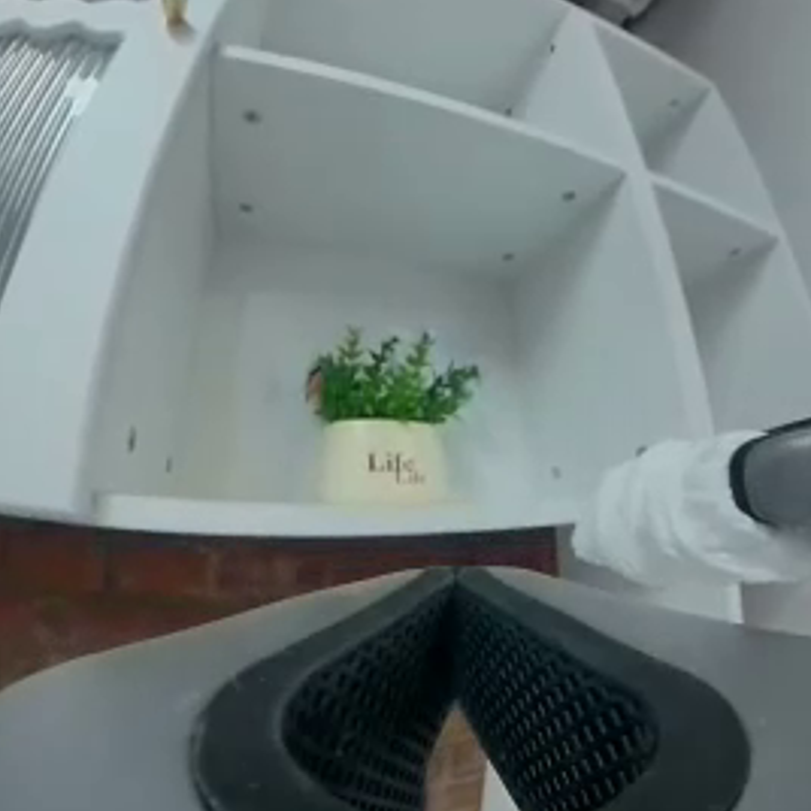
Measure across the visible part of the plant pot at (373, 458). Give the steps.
Actual span ≈ 10.6 cm
Opposite edges: (322, 462), (446, 462)
Span in pixels = 446 - 322 = 124 px
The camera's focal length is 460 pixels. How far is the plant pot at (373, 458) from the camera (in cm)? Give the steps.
Distance = focal length × actual span / span in pixels = 460 × 10.6 / 124 = 39.3 cm
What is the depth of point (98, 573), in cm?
37.8
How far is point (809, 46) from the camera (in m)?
0.78
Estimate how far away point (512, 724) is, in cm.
7.4
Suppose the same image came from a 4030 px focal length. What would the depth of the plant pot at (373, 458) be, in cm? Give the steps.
Distance = focal length × actual span / span in pixels = 4030 × 10.6 / 124 = 344.5 cm
